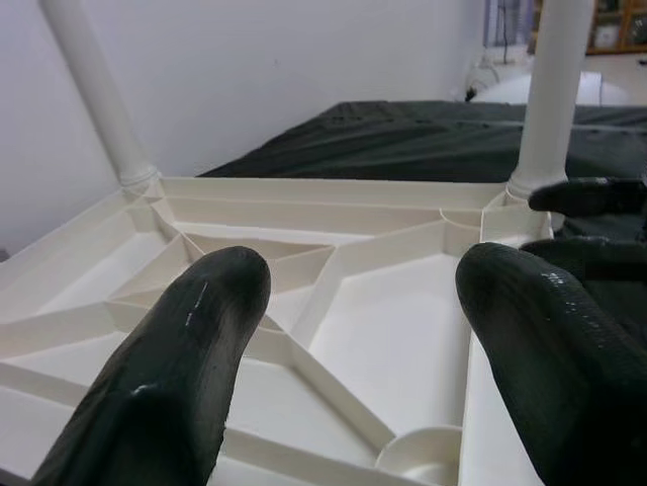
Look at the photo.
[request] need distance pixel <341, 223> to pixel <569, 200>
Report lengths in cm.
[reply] 18.1
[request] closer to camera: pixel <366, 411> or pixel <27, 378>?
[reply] pixel <366, 411>
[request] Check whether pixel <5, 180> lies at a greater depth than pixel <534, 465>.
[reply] yes
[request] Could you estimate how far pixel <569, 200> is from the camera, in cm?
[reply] 28.8
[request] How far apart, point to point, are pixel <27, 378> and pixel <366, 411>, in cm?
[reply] 21.9
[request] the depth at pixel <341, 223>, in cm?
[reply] 37.7
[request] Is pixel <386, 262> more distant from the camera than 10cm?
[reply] yes
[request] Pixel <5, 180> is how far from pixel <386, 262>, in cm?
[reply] 37.2
